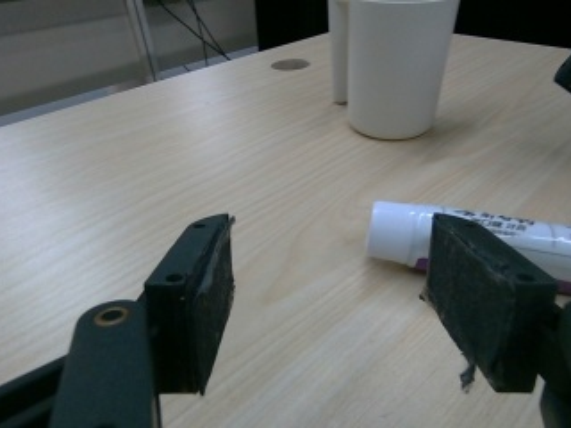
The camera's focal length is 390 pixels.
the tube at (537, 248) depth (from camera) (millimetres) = 155
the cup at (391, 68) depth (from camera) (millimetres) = 260
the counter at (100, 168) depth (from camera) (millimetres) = 293
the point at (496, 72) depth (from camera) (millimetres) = 404
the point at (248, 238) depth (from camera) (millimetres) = 216
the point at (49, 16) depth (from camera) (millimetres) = 1305
